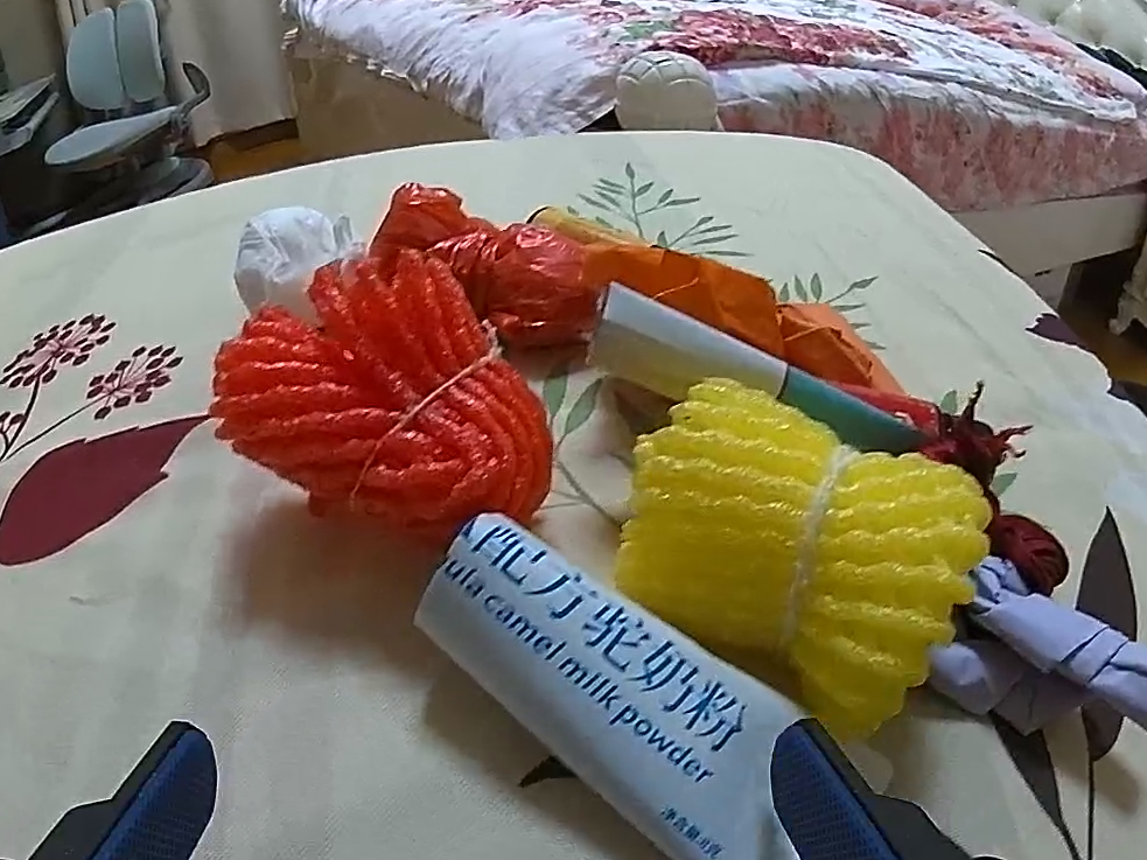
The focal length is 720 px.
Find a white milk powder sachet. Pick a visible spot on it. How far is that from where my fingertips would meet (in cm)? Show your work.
Where the fingertips would meet: pixel (495, 722), depth ≈ 13.1 cm
White milk powder sachet: pixel (658, 726), depth ≈ 11.6 cm
Ahead = object depth − fingertip depth = 11.6 − 13.1 = -1.5 cm
Right of the fingertips ≈ 2.7 cm
Down from the fingertips ≈ -0.3 cm
Straight-line distance = √(ahead² + right² + down²) = √((-1.5)² + 2.7² + (-0.3)²) = 3.1 cm
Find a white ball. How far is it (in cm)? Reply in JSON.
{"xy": [665, 89], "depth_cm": 51.1}
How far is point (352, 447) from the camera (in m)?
0.140
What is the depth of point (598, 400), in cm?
20.2
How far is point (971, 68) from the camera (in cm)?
73.2
